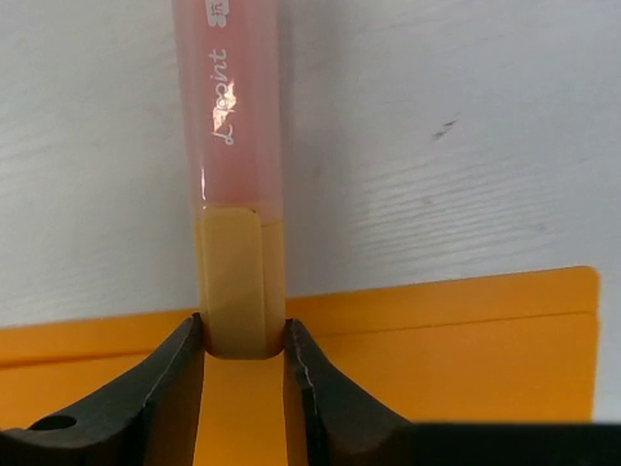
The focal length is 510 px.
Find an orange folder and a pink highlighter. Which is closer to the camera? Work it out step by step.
Orange folder: at (434, 332), depth ≈ 16.0 cm
Pink highlighter: at (227, 151), depth ≈ 12.1 cm
Compare the depths: 12.1 < 16.0
Closer to the camera: pink highlighter
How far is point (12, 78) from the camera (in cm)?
14.5
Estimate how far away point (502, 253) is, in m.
0.149
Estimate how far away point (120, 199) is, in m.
0.156
